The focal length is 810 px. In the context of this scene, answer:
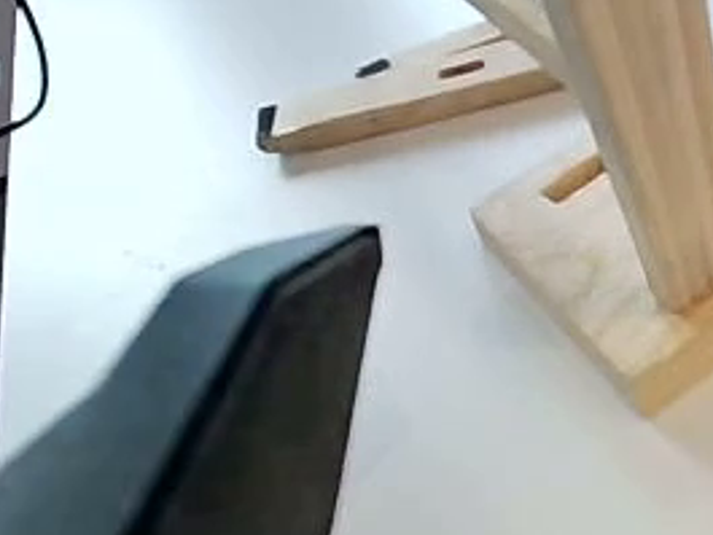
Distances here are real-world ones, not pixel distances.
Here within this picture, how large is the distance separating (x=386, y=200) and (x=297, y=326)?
1.252 ft

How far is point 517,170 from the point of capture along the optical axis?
43.0 cm

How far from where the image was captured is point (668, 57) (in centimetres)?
18.9

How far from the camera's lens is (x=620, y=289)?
32.3 cm

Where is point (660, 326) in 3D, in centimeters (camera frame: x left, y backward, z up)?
(-11.7, -30.3, -2.4)

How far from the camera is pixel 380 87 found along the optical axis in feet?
1.61

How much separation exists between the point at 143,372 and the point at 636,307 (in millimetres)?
276

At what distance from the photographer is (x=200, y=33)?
0.67 meters

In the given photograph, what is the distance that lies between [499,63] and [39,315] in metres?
0.29

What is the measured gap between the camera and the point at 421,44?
20.94 inches

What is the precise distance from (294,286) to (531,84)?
0.41 meters

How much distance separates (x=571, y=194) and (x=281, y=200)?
186 mm

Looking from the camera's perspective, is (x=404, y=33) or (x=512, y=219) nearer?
(x=512, y=219)

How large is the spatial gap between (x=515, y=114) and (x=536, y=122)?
0.057ft

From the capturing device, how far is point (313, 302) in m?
0.08

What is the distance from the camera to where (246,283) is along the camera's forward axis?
0.253ft

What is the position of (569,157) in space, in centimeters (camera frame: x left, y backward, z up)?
(-10.2, -38.5, 5.4)

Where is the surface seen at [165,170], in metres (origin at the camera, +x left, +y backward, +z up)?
(0.117, -0.556, 0.063)

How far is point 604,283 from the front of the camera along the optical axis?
32.9 centimetres

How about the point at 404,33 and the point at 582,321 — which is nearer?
the point at 582,321
